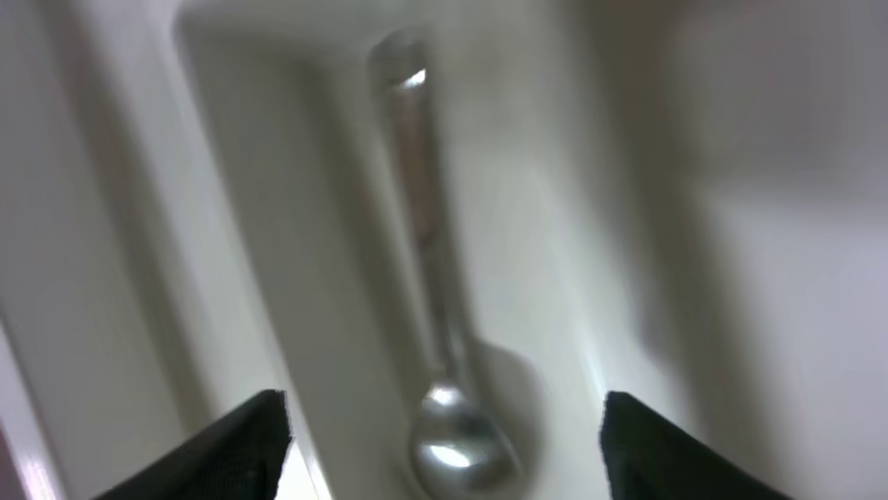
Does the ray from the fingers go within 0.04 meters of the spoon near x=464, y=459?
Answer: no
Moving forward 0.07 meters along where it's aimed, does the hand stay short of the spoon near x=464, y=459?
Answer: no
